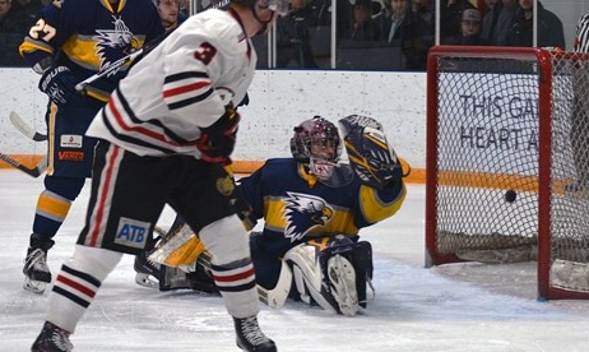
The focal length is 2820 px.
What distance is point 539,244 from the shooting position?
940 cm

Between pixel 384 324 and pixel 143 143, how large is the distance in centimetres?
188

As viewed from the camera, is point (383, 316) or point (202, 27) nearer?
point (202, 27)

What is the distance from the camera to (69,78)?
9.71 m

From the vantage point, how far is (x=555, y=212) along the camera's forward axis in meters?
9.75

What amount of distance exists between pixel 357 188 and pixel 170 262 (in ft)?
2.52

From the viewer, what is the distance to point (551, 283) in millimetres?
9546

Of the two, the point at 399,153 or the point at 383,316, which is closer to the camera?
the point at 383,316

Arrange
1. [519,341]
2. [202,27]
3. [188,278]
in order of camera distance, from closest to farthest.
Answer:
[202,27], [519,341], [188,278]

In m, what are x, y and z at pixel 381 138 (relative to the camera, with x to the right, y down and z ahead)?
(0.28, -0.12, 9.08)

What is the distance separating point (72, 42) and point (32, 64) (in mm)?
156

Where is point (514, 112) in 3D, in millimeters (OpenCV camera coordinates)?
(1004, -288, 12898)

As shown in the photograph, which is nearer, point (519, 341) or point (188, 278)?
point (519, 341)

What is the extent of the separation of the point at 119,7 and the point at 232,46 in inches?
115

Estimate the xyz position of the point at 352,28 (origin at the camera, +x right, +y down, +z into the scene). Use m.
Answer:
(0.37, -0.95, 18.23)

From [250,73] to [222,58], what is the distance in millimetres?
250

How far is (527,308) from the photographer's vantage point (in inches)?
364

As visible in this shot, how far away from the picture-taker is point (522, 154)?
12.8 m

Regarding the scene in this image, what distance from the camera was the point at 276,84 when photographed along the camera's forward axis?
59.9ft

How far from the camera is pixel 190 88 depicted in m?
6.77

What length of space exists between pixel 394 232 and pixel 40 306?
3936mm

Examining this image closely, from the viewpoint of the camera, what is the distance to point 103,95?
31.5ft

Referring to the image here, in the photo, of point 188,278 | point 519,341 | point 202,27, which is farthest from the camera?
point 188,278
